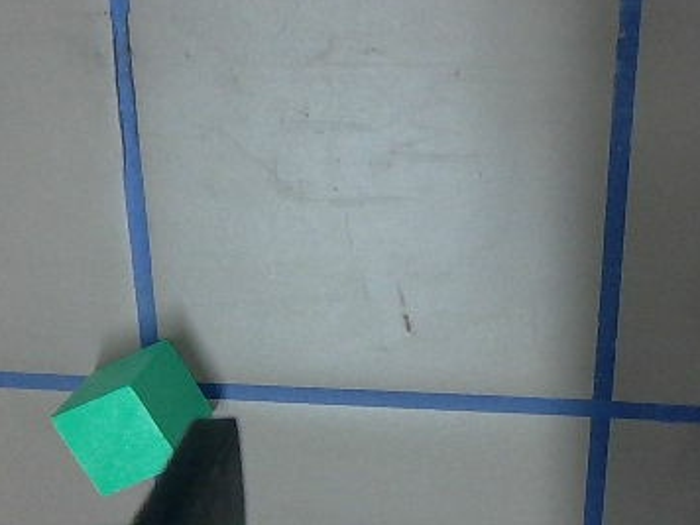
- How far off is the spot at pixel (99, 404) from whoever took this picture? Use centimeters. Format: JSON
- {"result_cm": 46.3}
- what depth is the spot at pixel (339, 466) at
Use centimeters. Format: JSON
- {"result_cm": 51.3}
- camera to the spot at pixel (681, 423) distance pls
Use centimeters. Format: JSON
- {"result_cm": 46.6}
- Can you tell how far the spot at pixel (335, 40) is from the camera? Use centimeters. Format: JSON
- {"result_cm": 42.9}
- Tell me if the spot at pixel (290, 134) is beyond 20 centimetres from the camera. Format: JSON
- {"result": true}
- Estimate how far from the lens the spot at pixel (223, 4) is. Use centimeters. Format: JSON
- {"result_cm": 43.4}
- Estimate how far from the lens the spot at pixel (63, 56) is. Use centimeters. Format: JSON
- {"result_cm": 45.7}
